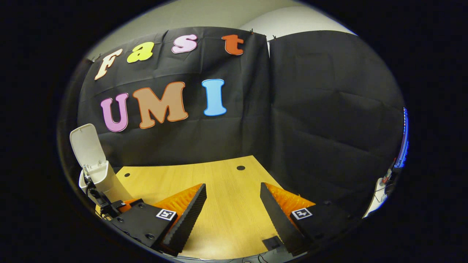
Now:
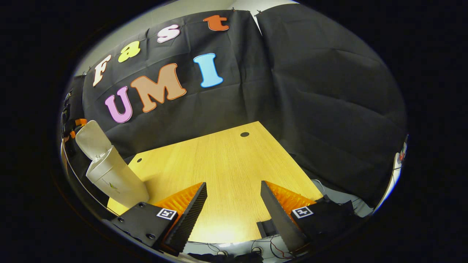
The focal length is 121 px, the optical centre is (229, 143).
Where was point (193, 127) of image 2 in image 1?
[187, 153]
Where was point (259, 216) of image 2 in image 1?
[254, 248]
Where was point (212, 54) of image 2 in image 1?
[221, 81]
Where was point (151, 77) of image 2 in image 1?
[156, 91]
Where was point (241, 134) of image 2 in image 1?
[237, 167]
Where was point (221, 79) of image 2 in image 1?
[224, 110]
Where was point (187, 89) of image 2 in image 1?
[189, 113]
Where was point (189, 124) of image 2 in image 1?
[184, 150]
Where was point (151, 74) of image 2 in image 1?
[156, 88]
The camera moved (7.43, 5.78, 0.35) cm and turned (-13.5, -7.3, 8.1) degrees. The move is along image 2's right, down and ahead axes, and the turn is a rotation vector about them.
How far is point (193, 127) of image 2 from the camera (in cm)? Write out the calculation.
Match in image 1: (187, 153)
Lens distortion: small
Corrected for the turn = (187, 153) rotated by (13.5, 7.3, -8.1) degrees = (203, 129)
Shift in x = 203 − 193 = 10 px
Pixels from centre = 203 − 229 = -26 px
Depth = (focal length × move right − pixels from centre × move ahead) ÷ shift = (121 × 7.43 − (-26) × 0.35) ÷ 10 = (899.03 − (-9.1)) ÷ 10 = 908.13 ÷ 10 = 90.8 cm
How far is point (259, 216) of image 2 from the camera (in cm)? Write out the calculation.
Match in image 1: (254, 248)
Lens distortion: too large to triangulate
Estimated depth ≈ 30.2 cm
